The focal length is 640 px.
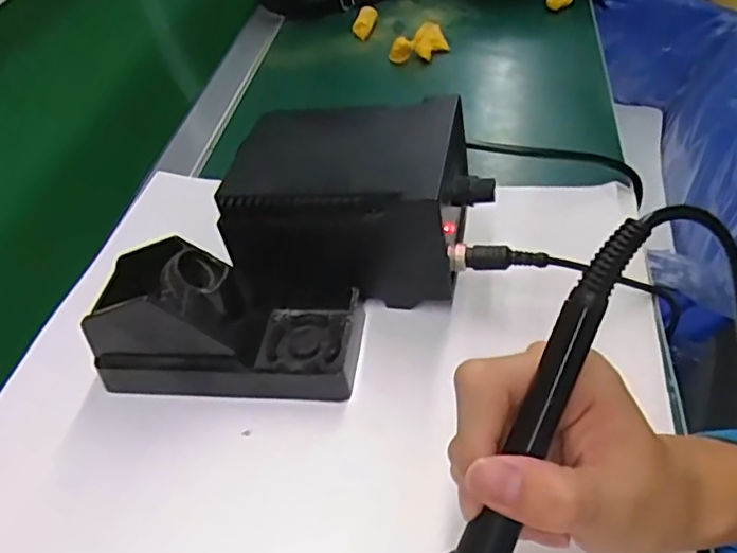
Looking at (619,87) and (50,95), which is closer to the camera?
(619,87)

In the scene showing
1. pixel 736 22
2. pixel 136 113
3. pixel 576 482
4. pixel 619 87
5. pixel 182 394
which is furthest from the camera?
pixel 136 113

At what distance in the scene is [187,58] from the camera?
4.630 ft

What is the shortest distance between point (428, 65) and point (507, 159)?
0.694 ft

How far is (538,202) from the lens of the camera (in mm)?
462

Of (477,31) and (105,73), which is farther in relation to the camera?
(105,73)

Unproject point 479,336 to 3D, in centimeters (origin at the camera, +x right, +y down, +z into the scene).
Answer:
(7.0, 3.8, 40.2)

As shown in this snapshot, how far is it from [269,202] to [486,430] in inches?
8.28

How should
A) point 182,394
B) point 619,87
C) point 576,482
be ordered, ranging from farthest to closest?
point 619,87
point 182,394
point 576,482

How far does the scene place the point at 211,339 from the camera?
13.92 inches

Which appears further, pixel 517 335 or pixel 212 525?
pixel 517 335

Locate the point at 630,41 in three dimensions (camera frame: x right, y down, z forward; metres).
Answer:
(0.416, -0.372, 1.010)

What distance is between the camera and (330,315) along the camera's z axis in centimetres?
40.5

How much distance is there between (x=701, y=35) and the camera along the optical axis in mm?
976

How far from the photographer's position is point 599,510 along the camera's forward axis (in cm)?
20.3

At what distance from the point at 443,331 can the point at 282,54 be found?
1.384 feet

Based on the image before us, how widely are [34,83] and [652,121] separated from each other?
114.9 cm

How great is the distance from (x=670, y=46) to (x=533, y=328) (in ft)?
2.672

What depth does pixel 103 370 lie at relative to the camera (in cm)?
37.5

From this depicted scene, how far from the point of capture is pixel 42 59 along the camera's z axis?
1.208m

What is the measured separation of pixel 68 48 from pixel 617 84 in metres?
1.027

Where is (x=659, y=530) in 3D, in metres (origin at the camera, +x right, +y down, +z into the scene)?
(0.106, 0.092, 0.232)

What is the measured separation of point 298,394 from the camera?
0.366 metres
